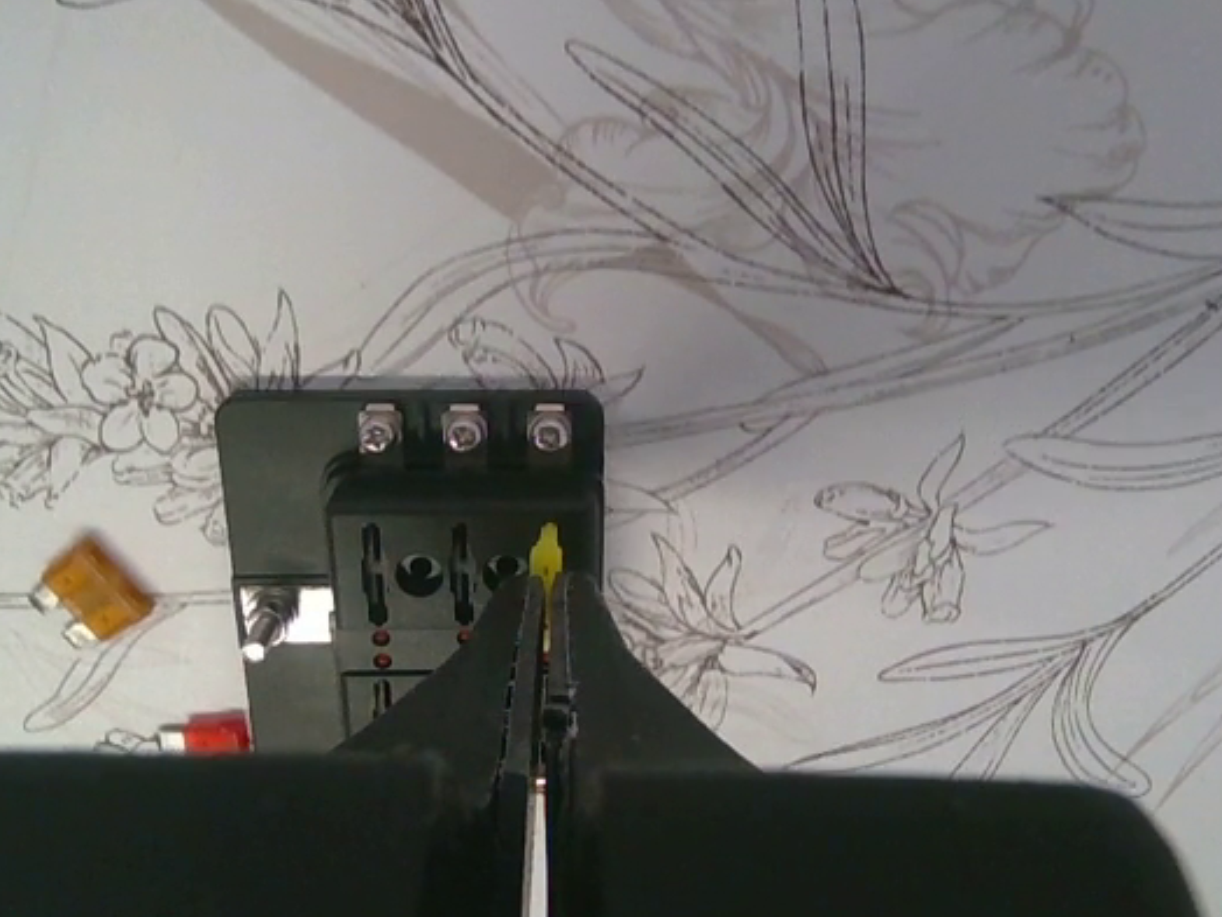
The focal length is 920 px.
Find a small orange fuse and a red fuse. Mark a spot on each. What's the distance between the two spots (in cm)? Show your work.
Small orange fuse: at (85, 584), depth: about 17.9 cm
Red fuse: at (208, 731), depth: about 19.1 cm
Difference across the image: about 3.8 cm
Depth difference = 19.1 - 17.9 = 1.2 cm
Straight-line distance = sqrt(difference across the image^2 + depth difference^2) = sqrt(3.8^2 + 1.2^2) = 4.0 cm
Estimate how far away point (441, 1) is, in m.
0.147
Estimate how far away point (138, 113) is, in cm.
15.2
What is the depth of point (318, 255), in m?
0.161
